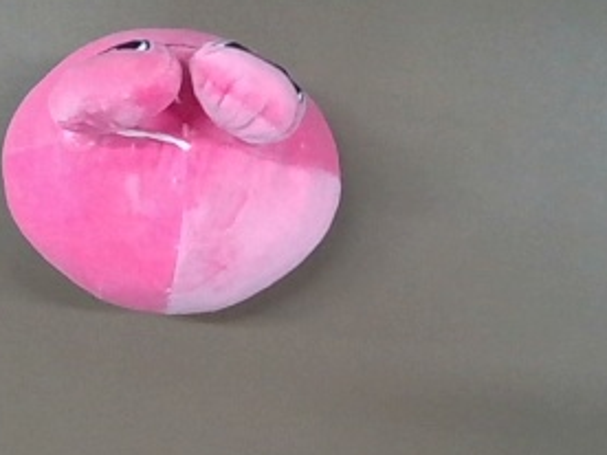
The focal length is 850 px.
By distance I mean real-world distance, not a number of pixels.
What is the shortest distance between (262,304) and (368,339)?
7.5cm

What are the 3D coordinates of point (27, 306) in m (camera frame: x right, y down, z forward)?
(-0.182, 0.052, 0.547)

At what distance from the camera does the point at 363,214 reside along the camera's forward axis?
1.858ft

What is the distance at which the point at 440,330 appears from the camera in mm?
577

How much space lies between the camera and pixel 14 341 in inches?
21.54

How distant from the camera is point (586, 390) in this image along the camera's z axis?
1.936ft

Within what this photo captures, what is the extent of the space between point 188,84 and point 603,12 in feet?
1.016

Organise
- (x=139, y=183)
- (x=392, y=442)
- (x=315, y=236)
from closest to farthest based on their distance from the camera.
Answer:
1. (x=139, y=183)
2. (x=315, y=236)
3. (x=392, y=442)

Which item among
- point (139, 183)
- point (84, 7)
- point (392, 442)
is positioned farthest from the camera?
point (392, 442)

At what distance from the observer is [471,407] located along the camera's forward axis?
583mm

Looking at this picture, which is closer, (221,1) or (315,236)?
(315,236)

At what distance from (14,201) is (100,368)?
0.144 metres

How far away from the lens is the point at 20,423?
55.1 cm

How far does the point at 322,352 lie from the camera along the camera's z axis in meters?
0.569

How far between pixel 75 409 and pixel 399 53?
1.037ft

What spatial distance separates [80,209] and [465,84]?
0.886ft

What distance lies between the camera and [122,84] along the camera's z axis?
0.366 m

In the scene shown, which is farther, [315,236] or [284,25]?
[284,25]

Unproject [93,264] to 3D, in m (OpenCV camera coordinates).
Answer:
(-0.112, 0.020, 0.447)

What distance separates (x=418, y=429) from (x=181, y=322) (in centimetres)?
17.7

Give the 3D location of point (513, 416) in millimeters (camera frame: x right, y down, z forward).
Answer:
(142, 129, 586)

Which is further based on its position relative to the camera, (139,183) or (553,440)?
(553,440)

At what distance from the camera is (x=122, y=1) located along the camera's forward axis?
540 mm
